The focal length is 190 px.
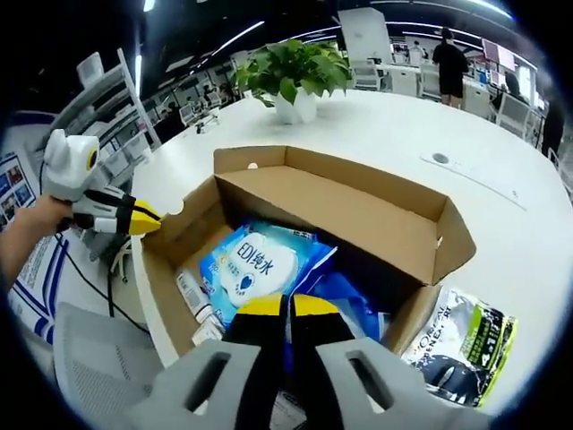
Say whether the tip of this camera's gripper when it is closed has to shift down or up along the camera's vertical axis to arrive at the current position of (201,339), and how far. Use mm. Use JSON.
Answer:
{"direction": "down", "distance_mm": 54}

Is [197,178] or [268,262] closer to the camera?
[268,262]

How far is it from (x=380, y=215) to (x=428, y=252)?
0.075 meters

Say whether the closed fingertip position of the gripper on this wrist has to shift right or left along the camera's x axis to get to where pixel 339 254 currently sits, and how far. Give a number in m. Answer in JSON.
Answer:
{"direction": "right", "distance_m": 0.031}

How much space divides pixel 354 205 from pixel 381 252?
97 mm

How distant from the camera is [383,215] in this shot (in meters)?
0.191

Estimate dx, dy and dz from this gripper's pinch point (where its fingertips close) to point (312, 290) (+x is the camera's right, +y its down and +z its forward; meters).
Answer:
(0.009, 0.008, 0.015)

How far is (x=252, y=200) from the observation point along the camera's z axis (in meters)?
0.214

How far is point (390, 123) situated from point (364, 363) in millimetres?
582

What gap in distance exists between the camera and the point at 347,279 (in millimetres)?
141

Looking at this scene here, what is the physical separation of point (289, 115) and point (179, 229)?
0.498 metres

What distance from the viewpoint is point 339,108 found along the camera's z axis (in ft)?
2.028

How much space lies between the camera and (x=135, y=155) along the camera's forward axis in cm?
154.7

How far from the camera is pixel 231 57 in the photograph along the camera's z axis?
15.255ft

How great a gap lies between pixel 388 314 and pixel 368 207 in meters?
0.126

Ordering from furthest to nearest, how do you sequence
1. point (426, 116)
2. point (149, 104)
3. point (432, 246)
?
point (149, 104) → point (426, 116) → point (432, 246)

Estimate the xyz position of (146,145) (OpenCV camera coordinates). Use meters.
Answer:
(-1.598, -0.752, 1.607)

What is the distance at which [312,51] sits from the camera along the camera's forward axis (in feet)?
1.313

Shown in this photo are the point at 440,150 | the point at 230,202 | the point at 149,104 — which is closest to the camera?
the point at 230,202

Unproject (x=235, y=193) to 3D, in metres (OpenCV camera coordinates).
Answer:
(-0.067, -0.023, 0.241)

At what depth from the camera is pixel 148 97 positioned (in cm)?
403.9

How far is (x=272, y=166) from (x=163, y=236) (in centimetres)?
22.7

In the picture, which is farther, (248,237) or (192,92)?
(192,92)

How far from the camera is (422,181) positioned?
0.876 ft

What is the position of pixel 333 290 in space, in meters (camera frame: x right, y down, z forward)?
(0.037, 0.063, 0.139)

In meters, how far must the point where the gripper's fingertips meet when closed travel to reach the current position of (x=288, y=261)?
0.027

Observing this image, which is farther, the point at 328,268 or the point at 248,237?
the point at 248,237
